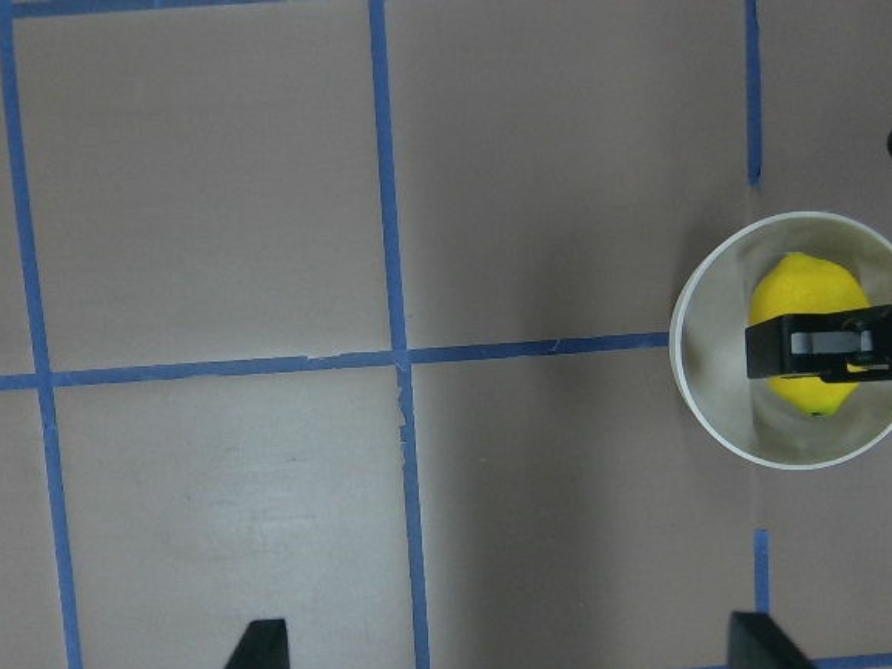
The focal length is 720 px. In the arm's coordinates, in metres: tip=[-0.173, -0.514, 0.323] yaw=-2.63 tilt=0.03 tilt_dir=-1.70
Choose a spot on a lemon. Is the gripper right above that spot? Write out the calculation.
Lemon: pixel (806, 285)
Going straight down, the gripper lands at: (458, 416)
Gap right in the picture ~ 0.204 m
Gap up in the picture ~ 0.086 m
Picture right, in the arm's axes = (cos(yaw), sin(yaw)) = (cos(-2.63), sin(-2.63)) = (-0.872, -0.490)
Picture up, in the arm's axes = (-sin(yaw), cos(yaw)) = (0.490, -0.872)
Move = gap right * picture right + gap up * picture up = 0.204 * (-0.872, -0.490) + 0.086 * (0.490, -0.872) = (-0.136, -0.175) m
Target = tip + move = (-0.173, -0.514) + (-0.136, -0.175) = (-0.309, -0.689) m
Distance to move = sqrt((-0.136)**2 + (-0.175)**2) = 0.222 m
Lined up (within 0.02 m)? 0.222 >= 0.02, so no
